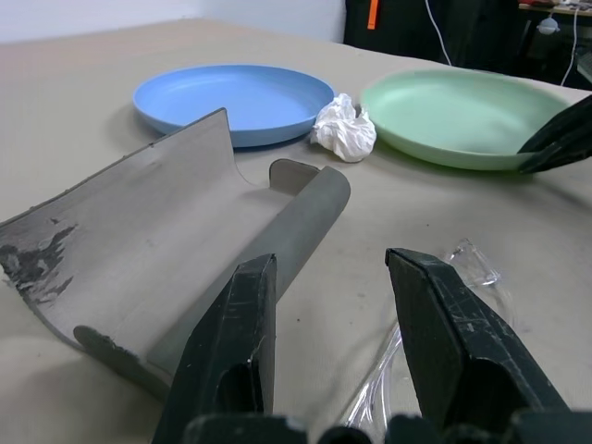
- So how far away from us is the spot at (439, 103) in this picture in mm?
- 396mm
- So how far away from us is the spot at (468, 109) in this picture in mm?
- 389mm
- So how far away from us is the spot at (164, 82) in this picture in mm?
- 366mm
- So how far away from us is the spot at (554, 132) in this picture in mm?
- 261mm
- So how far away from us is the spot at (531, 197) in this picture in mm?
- 261mm
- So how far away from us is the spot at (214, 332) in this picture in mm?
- 69mm
